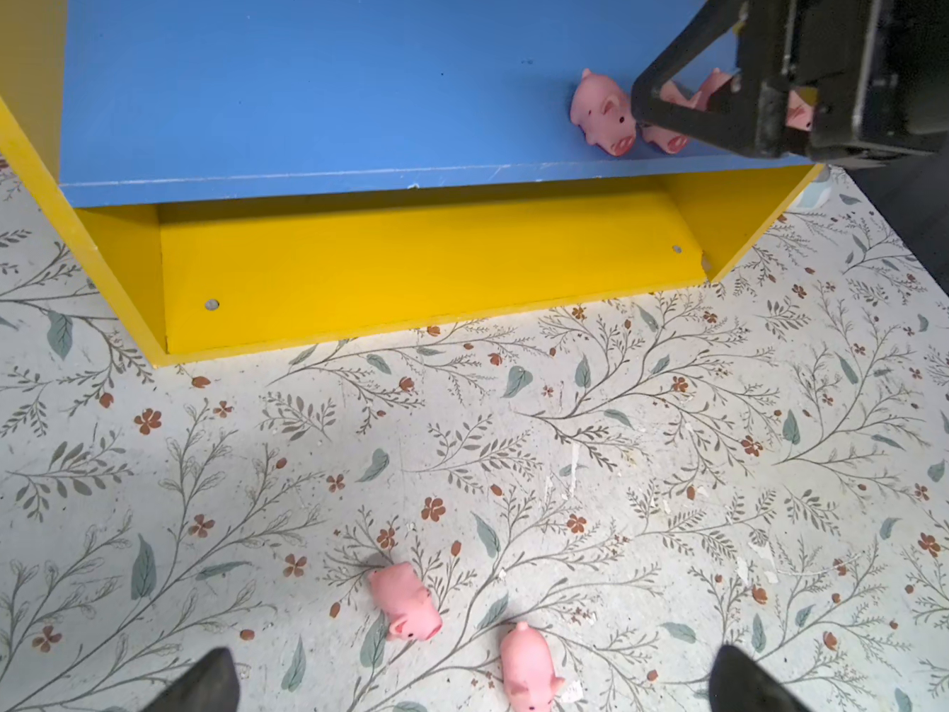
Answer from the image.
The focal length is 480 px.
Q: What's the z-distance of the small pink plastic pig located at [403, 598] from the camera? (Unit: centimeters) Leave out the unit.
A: 27.4
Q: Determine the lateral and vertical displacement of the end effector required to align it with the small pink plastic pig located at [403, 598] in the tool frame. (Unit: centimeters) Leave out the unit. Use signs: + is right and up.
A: -3.7, -12.9
